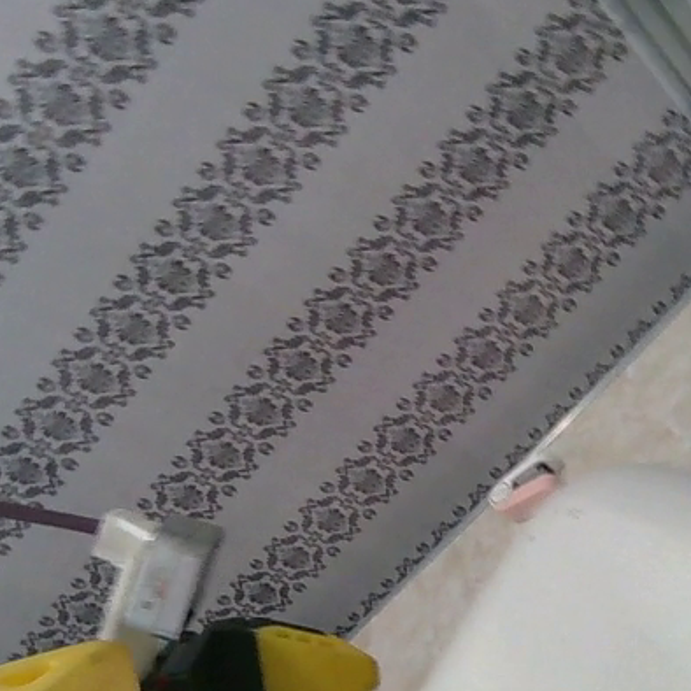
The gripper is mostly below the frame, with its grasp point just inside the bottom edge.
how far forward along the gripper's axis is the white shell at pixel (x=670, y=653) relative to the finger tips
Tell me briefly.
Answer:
Still 6.5 centimetres.
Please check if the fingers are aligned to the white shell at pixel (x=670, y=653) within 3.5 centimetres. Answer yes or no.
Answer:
No
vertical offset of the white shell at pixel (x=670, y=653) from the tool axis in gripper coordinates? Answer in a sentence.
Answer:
It's 6.2 centimetres down.
